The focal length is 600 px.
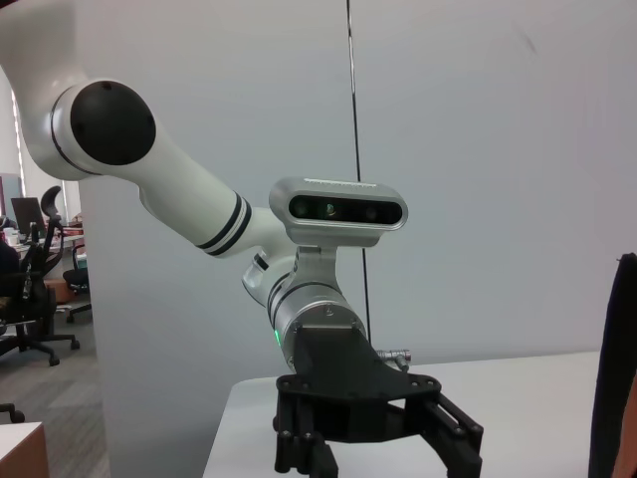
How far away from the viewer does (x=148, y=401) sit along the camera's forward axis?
34.29 inches

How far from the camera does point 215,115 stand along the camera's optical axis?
82.1cm

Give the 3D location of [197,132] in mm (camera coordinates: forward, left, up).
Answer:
(823, 174, 146)

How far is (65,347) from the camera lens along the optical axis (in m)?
4.035

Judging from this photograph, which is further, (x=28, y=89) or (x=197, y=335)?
(x=197, y=335)

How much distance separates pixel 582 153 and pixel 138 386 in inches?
27.72

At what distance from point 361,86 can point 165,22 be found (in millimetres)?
272

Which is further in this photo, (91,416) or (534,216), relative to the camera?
(91,416)

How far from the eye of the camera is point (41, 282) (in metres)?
4.077

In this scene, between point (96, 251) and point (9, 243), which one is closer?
point (96, 251)

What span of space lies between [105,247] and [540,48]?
0.654 m

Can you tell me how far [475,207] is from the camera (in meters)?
0.845

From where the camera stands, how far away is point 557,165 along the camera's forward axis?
0.840 metres

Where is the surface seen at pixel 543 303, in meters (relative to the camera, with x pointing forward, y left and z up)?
(0.865, -0.312, -0.090)

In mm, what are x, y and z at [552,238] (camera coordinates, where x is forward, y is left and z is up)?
(854, -320, 2)

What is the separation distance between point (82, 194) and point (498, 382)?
612 mm

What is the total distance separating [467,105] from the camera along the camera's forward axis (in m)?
0.826

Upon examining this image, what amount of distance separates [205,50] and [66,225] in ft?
14.769

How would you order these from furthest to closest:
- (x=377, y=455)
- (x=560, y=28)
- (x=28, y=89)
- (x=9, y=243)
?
(x=9, y=243), (x=560, y=28), (x=377, y=455), (x=28, y=89)

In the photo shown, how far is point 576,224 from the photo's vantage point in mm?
852

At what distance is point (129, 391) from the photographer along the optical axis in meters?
0.869

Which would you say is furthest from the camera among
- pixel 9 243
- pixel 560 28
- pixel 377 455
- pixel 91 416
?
pixel 9 243

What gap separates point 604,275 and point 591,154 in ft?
0.562
